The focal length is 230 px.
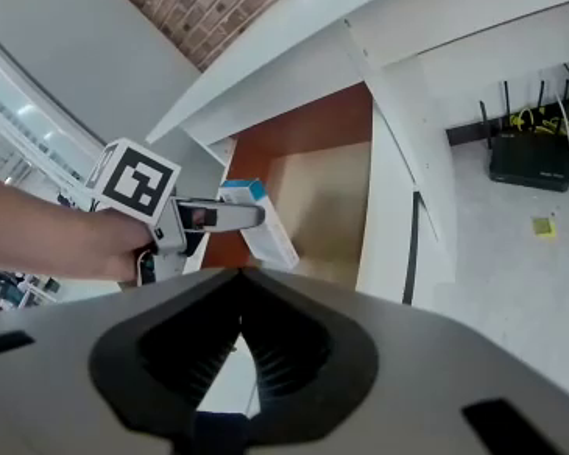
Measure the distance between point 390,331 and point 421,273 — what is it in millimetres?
392

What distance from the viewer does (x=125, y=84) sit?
0.562 m

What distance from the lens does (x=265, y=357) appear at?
9.9 cm

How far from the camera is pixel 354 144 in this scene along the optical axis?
14.69 inches

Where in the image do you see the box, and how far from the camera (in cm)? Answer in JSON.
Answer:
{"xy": [273, 242], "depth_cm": 31.9}

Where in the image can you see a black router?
[530,162]

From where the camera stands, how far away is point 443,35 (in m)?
0.133

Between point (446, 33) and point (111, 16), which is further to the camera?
point (111, 16)

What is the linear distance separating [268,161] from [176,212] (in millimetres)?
325

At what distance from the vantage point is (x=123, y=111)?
0.576 m

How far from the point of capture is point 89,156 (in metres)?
0.535

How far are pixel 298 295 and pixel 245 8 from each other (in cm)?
86.7

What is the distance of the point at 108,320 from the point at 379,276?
248 millimetres

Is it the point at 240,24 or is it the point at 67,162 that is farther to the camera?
the point at 67,162

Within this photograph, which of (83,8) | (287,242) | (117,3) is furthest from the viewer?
(117,3)

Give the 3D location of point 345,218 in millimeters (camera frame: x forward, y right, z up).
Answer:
(360, 91, 11)

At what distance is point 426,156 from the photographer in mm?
343

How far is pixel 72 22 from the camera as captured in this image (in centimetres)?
37.2

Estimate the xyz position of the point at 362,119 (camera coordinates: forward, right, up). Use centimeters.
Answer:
(30.2, 11.4, 14.4)
